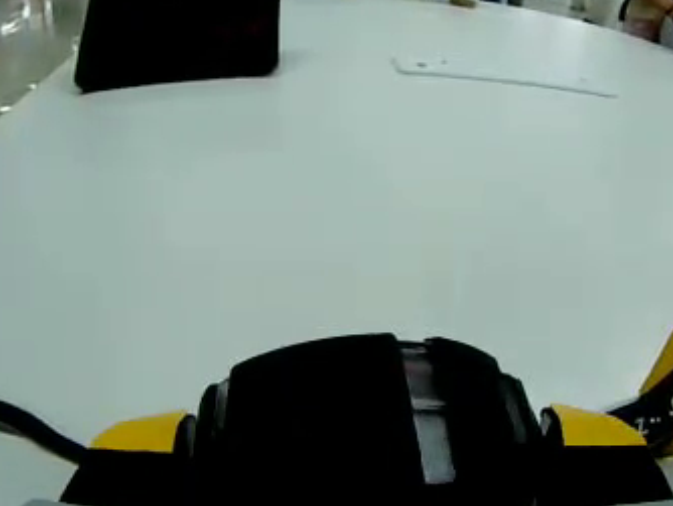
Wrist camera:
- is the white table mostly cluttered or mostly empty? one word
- empty
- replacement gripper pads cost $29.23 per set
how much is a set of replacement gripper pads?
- $29.23 per set
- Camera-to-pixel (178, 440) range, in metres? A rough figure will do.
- about 0.09 metres
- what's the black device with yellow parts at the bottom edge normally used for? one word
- gripping
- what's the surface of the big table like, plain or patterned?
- plain white, no pattern
